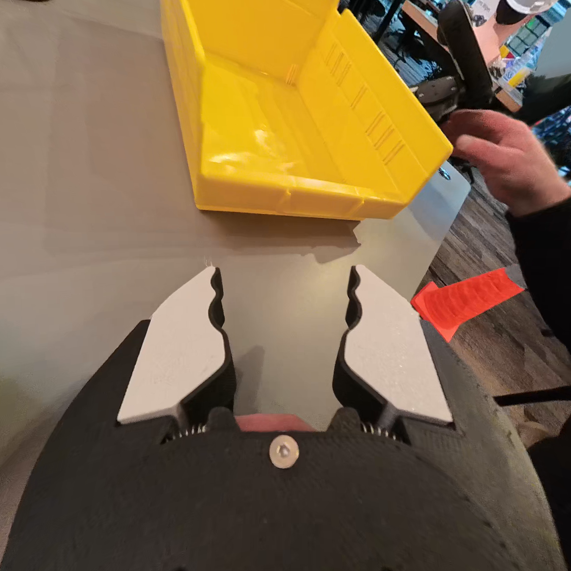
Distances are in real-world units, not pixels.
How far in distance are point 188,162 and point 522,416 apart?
196.9 centimetres

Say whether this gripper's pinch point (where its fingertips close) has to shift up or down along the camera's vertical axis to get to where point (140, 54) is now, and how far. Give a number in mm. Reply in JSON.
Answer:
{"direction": "up", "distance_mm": 234}

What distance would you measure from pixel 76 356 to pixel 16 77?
22.3 cm

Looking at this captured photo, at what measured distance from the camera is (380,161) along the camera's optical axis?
259 mm

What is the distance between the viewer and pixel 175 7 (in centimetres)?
15.2

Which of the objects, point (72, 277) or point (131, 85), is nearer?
point (72, 277)

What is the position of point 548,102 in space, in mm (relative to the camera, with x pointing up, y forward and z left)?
(1046, 1371, -1506)

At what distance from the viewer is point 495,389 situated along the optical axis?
1335 mm

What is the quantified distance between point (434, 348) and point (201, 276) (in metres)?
0.098

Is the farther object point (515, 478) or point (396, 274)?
point (396, 274)

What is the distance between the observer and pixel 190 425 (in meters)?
0.066

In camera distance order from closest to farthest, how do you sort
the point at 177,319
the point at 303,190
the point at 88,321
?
the point at 177,319
the point at 88,321
the point at 303,190

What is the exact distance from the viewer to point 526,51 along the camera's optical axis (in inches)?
43.30

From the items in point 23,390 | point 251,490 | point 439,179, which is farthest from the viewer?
point 439,179

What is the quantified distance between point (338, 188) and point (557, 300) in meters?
0.332

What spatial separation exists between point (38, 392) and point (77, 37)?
1.039 feet

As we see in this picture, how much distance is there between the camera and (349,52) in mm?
287

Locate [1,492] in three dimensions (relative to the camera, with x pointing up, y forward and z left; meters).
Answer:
(-0.081, 0.093, 0.111)

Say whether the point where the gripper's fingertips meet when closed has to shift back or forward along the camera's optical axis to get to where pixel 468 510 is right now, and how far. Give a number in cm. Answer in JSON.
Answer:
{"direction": "back", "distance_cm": 10.1}

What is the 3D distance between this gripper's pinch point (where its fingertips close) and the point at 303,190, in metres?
0.071

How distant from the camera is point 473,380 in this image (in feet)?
0.220

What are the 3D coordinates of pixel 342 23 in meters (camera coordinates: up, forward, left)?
(0.320, 0.293, -0.070)

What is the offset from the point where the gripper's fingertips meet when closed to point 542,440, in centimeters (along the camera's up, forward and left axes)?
(-17.2, 10.7, -26.7)

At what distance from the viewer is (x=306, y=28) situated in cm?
31.4

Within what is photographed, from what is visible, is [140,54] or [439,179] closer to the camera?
[140,54]

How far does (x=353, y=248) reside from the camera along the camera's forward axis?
0.833ft

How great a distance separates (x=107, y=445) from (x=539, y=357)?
2506 mm
